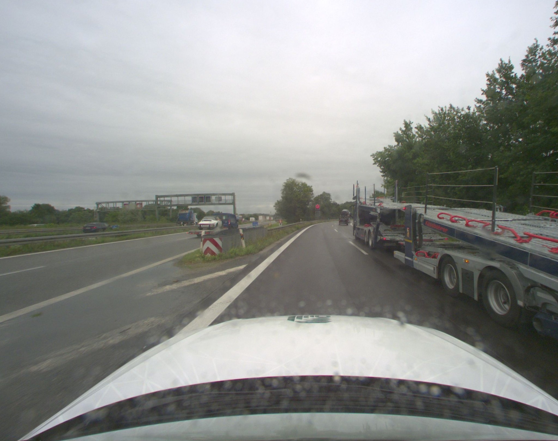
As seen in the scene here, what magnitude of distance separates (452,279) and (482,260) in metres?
0.96

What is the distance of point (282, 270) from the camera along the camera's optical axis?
7698 millimetres

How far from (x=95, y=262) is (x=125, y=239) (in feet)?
44.7

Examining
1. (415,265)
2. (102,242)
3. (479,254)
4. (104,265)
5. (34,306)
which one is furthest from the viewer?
(102,242)

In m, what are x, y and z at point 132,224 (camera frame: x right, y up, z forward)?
(-29.55, -0.68, 57.40)

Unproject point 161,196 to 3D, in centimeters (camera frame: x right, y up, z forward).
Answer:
(-3118, 644, 7455)

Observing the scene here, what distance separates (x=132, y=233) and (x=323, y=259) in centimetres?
2051

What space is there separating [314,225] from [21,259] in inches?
1741

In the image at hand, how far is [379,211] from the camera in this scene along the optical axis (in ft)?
33.6

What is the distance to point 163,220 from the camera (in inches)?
2913

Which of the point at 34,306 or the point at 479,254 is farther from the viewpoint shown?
the point at 34,306

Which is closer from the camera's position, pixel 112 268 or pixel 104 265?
pixel 112 268

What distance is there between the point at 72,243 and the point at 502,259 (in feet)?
70.5

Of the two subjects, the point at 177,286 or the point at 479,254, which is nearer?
the point at 479,254

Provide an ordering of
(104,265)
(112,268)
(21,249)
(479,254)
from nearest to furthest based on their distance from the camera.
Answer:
(479,254), (112,268), (104,265), (21,249)

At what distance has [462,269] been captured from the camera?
4.42 metres

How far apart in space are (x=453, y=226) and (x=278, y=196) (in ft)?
180

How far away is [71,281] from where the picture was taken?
297 inches

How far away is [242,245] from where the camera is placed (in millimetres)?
12702

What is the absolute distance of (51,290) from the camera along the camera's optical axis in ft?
21.8

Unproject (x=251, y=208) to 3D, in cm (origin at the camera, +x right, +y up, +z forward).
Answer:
(-232, 108, 2353)

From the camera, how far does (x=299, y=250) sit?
12.3 m

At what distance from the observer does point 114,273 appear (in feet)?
27.7
